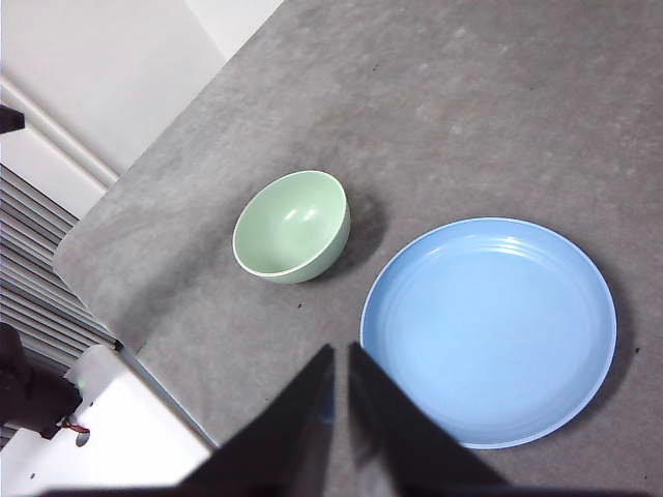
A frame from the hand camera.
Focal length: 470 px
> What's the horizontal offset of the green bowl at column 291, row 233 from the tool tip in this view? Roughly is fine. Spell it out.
Six centimetres left.
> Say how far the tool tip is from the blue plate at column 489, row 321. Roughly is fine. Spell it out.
Thirty centimetres.
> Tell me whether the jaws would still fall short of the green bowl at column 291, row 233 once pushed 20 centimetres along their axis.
Yes.
